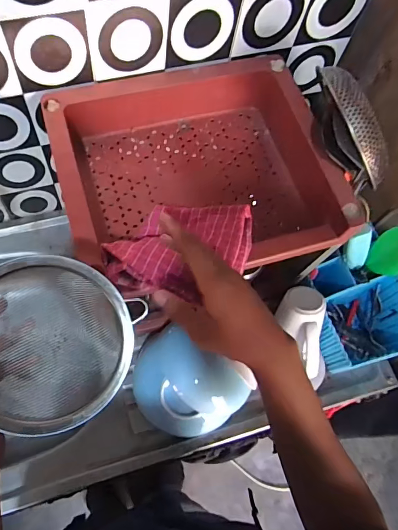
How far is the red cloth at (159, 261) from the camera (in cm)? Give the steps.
Edges: (102, 248), (252, 246)
Physical size ~ 18.8 cm
Apparent size = sqrt((252 - 102)**2 + (248 - 246)**2) = 150 px
Focal length ~ 380 px
Depth = focal length * physical size / apparent size = 380 * 18.8 / 150 = 47.6 cm
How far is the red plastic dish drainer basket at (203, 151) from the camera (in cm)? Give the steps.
Edges: (55, 171), (342, 173)
Physical size ~ 39.6 cm
Apparent size = sqrt((342 - 55)**2 + (173 - 171)**2) = 287 px
Depth = focal length * physical size / apparent size = 380 * 39.6 / 287 = 52.4 cm
